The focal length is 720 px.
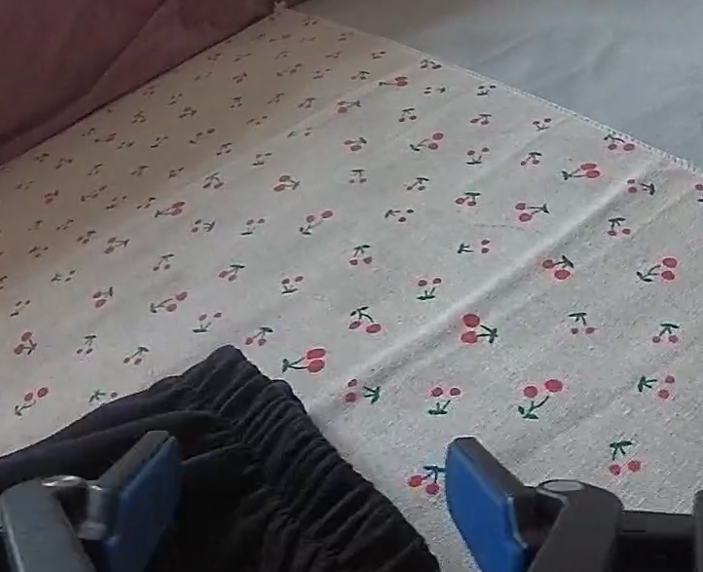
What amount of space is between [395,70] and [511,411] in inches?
10.66

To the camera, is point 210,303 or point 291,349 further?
point 210,303

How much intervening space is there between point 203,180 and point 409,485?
23.5cm

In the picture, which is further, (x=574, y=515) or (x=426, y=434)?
(x=426, y=434)

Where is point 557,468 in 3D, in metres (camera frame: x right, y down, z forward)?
(0.062, 0.054, 0.207)

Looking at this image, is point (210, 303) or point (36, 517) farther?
point (210, 303)

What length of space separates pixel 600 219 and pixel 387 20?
28.5cm

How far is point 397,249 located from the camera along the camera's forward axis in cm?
30.9

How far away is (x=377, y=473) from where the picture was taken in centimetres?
22.4

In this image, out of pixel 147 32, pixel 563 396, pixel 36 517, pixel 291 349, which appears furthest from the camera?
pixel 147 32

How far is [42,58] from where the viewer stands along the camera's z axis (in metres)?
0.497

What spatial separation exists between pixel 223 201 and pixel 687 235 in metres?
0.226

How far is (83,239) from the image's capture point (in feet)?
1.267

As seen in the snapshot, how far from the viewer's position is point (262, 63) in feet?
1.630

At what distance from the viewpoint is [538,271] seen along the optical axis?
276 millimetres

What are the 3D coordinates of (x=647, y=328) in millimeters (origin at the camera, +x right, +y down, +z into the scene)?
(103, 15, 239)

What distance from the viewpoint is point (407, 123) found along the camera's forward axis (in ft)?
1.259

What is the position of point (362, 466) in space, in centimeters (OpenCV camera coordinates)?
(0.4, 5.7, 22.7)

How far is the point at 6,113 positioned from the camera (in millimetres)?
496

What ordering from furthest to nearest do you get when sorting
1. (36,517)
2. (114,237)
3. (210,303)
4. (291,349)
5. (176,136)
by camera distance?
(176,136) → (114,237) → (210,303) → (291,349) → (36,517)

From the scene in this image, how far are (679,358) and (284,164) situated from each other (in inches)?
9.11

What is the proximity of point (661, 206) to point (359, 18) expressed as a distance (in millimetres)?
319

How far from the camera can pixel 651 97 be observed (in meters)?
0.348
